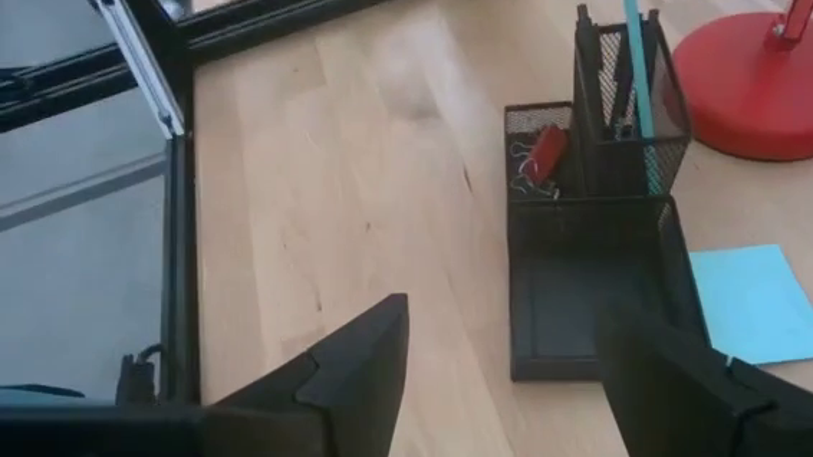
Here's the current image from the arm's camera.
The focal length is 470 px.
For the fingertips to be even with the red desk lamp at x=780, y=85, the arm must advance 10.9 inches.
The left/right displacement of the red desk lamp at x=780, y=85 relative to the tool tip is 9.1 inches to the right.
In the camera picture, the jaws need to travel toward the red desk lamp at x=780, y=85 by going up.
